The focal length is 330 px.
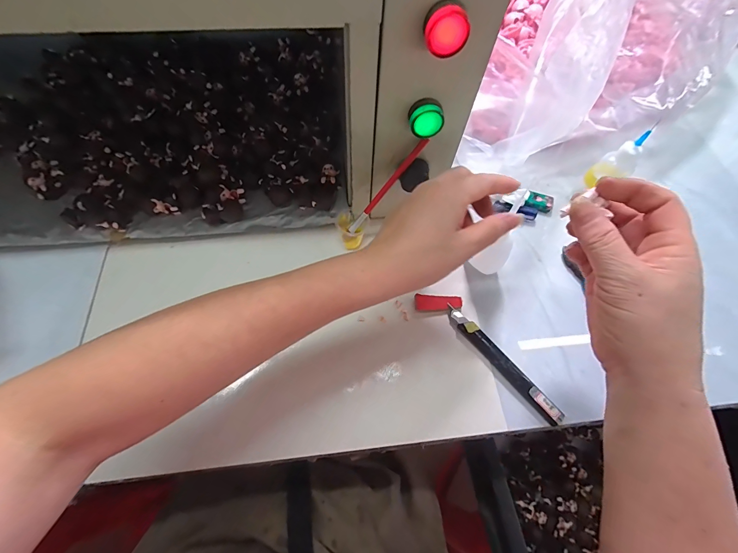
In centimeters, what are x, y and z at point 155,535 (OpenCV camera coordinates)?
(-24.3, 29.4, 37.8)

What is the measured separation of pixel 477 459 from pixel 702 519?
1.039 feet

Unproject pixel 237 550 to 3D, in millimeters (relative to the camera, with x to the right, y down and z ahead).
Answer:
(-136, 284, 345)

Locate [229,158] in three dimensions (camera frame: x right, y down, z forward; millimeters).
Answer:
(-166, -141, 396)

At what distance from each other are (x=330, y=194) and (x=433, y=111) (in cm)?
16.1

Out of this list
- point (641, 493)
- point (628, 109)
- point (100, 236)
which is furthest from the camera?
point (628, 109)

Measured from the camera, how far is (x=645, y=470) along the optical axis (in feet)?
0.67

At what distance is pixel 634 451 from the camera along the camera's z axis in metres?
0.21

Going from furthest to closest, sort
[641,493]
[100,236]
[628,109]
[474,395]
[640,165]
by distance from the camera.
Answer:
[640,165], [628,109], [100,236], [474,395], [641,493]

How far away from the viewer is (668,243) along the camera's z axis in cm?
21.2

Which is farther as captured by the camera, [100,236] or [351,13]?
[100,236]

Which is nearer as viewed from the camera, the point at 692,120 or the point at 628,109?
the point at 628,109

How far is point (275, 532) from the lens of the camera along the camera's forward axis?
33.5cm

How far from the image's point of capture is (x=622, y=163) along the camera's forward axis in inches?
14.05

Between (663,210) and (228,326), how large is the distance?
0.29m

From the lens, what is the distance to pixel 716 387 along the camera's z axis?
33.6 cm

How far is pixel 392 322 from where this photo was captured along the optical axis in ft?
1.14

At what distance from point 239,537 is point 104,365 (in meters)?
0.28

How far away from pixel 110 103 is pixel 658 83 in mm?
668

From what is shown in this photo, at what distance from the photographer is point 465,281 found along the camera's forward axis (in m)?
0.37

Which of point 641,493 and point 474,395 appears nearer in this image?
point 641,493

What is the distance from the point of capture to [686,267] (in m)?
0.20

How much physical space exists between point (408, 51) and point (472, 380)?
0.932 feet
